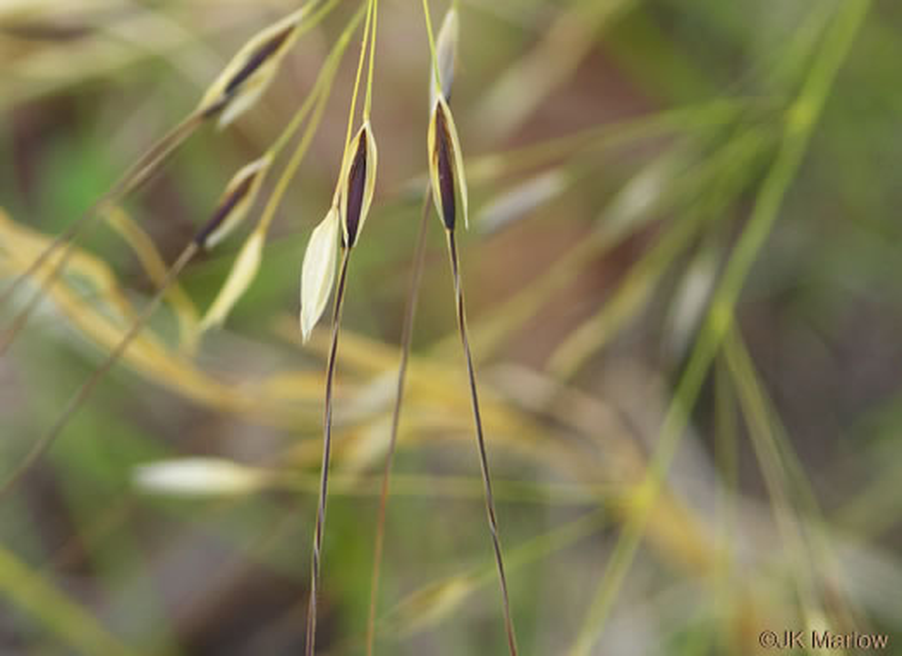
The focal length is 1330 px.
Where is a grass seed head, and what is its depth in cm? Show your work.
Pixel: (318, 272)
Endpoints: (304, 340), (332, 208)
Apparent size = √((332 − 304)² + (340 − 208)²) = 135 px
Actual size ≈ 1.1 cm
Distance = focal length × actual size / apparent size = 1330 × 1.1 / 135 = 10.8 cm
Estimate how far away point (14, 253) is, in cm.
14.1
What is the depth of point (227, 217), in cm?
11.6
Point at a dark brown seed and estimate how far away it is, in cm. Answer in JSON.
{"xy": [445, 169], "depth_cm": 10.2}
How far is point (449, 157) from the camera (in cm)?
10.2
